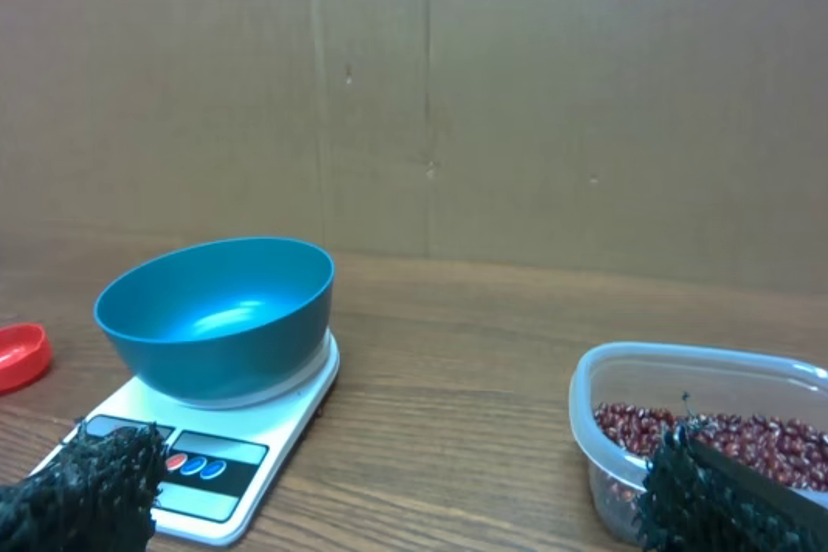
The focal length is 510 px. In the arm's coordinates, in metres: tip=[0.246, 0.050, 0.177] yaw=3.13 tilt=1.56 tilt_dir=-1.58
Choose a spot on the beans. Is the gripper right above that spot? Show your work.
Beans: pixel (740, 441)
Spot straight below the gripper: below the image
Offset right in the image ~ 0.189 m
Offset up in the image ~ 0.153 m
Image right, in the arm's axes = (cos(yaw), sin(yaw)) = (cos(3.13), sin(3.13)) = (-1.000, 0.012)
Image up, in the arm's axes = (-sin(yaw), cos(yaw)) = (-0.012, -1.000)
Move = offset right * image right + offset up * image up = 0.189 * (-1.000, 0.012) + 0.153 * (-0.012, -1.000) = (-0.191, -0.151) m
Target = tip + move = (0.246, 0.050) + (-0.191, -0.151) = (0.055, -0.101) m
Length of the move = sqrt((-0.191)**2 + (-0.151)**2) = 0.243 m
Lined up (within 0.02 m)? 0.243 >= 0.02, so no
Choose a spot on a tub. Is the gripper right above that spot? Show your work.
Tub: pixel (724, 369)
Spot straight below the gripper: below the image
Offset right in the image ~ 0.194 m
Offset up in the image ~ 0.188 m
Image right, in the arm's axes = (cos(yaw), sin(yaw)) = (cos(3.13), sin(3.13)) = (-1.000, 0.012)
Image up, in the arm's axes = (-sin(yaw), cos(yaw)) = (-0.012, -1.000)
Move = offset right * image right + offset up * image up = 0.194 * (-1.000, 0.012) + 0.188 * (-0.012, -1.000) = (-0.196, -0.186) m
Target = tip + move = (0.246, 0.050) + (-0.196, -0.186) = (0.050, -0.136) m
Length of the move = sqrt((-0.196)**2 + (-0.186)**2) = 0.270 m
Lined up (within 0.02 m)? 0.270 >= 0.02, so no
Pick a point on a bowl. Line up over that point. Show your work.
Bowl: pixel (216, 312)
Spot straight below the gripper: below the image
Offset right in the image ~ -0.174 m
Offset up in the image ~ 0.307 m
Image right, in the arm's axes = (cos(yaw), sin(yaw)) = (cos(3.13), sin(3.13)) = (-1.000, 0.012)
Image up, in the arm's axes = (-sin(yaw), cos(yaw)) = (-0.012, -1.000)
Move = offset right * image right + offset up * image up = -0.174 * (-1.000, 0.012) + 0.307 * (-0.012, -1.000) = (0.170, -0.309) m
Target = tip + move = (0.246, 0.050) + (0.170, -0.309) = (0.416, -0.259) m
Length of the move = sqrt(0.170**2 + (-0.309)**2) = 0.353 m
Lined up before moving (within 0.02 m)? 0.353 >= 0.02, so no
